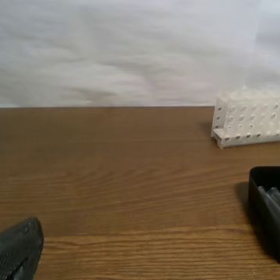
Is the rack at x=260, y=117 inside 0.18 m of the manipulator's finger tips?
nope
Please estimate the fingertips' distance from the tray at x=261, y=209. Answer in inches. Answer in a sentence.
The Euclidean distance from the gripper fingertips to the tray at x=261, y=209 is 9.8 in.
